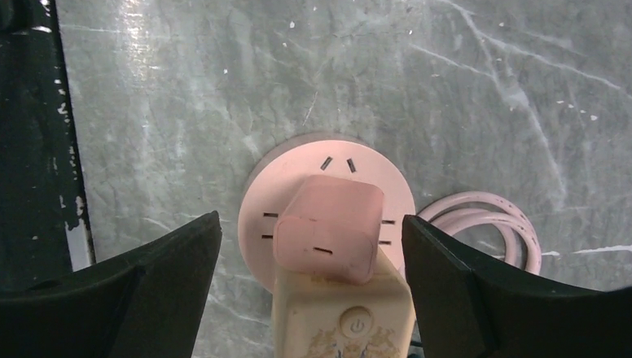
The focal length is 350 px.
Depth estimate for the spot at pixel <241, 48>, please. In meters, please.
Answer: 0.194 m.
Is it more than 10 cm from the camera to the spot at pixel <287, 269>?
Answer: Yep.
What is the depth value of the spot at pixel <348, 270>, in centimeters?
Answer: 14.2 cm.
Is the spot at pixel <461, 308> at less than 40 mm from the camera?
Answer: Nope.
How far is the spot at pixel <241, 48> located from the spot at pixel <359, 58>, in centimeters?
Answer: 6.7 cm.
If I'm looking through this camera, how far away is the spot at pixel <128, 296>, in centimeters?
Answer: 8.2 cm.
